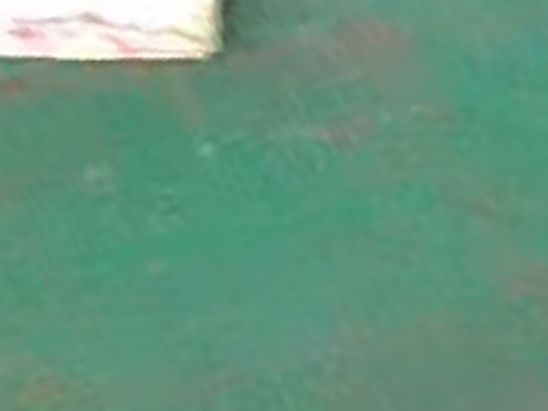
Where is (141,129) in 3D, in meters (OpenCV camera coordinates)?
(-0.093, -0.054, 1.146)

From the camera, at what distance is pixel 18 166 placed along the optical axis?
1.160m

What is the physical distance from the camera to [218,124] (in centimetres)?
109.3

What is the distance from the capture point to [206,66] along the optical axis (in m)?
1.173

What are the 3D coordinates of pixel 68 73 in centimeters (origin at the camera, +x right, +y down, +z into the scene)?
(-14.8, -9.6, 118.3)

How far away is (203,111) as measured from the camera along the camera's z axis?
1119mm

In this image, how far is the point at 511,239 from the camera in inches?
49.99

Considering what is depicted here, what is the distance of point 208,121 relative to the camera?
110.5cm

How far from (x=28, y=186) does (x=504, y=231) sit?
0.379m

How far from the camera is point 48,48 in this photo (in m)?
1.196

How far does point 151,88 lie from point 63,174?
0.090m

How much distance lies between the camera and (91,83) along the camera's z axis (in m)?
1.182

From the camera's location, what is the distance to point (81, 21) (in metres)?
1.185

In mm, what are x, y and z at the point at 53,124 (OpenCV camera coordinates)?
(-158, -59, 1175)
